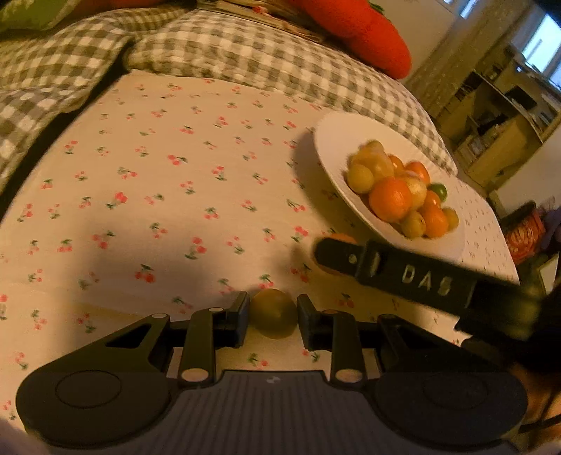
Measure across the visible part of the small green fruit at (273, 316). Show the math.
True size ~ 3.0 cm
Edge pixels: (273, 339), (274, 288)
Size in pixels = sqrt((274 - 273)**2 + (339 - 288)**2) = 51 px
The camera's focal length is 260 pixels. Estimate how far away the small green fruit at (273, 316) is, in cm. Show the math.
Distance from the camera = focal length * true size / size in pixels = 260 * 3.0 / 51 = 15.3 cm
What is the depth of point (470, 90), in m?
1.43
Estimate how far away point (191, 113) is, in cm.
24.8
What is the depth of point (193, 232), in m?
0.18
